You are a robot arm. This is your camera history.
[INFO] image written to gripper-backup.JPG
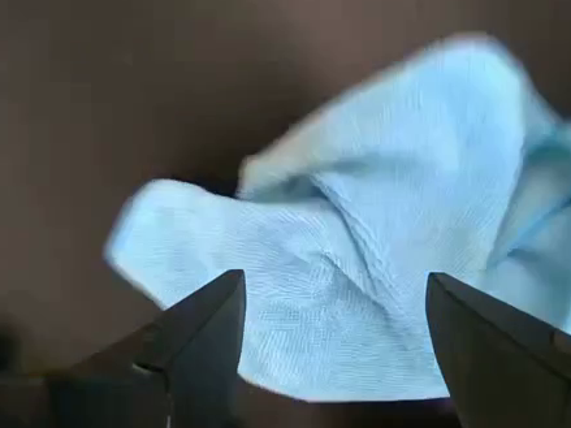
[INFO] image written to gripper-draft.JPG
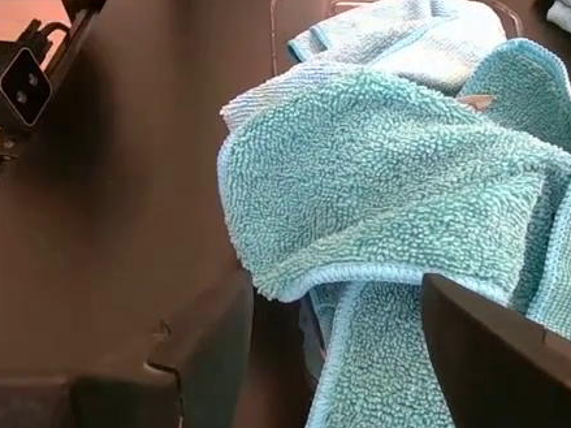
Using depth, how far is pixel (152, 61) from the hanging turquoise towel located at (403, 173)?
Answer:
Roughly 28.7cm in a straight line.
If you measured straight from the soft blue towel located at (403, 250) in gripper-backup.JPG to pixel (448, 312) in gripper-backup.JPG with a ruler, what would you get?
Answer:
Just about 8.9cm.
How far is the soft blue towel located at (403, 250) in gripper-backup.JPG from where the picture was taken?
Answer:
Estimated at 18.0cm.
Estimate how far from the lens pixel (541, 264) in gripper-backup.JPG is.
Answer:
Somewhere near 18.6cm.
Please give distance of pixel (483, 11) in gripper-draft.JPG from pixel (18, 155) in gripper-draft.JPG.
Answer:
Around 33.3cm.
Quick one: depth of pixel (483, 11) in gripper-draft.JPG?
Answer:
The camera is 26.4cm from pixel (483, 11) in gripper-draft.JPG.
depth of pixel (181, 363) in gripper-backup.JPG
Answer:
It's roughly 6.2cm from the lens.
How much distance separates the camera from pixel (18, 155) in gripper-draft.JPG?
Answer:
About 30.8cm from the camera.
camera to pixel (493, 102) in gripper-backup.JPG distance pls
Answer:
I'd estimate 16.7cm.
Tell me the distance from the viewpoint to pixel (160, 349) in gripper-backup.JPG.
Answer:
It's roughly 6.5cm from the lens.
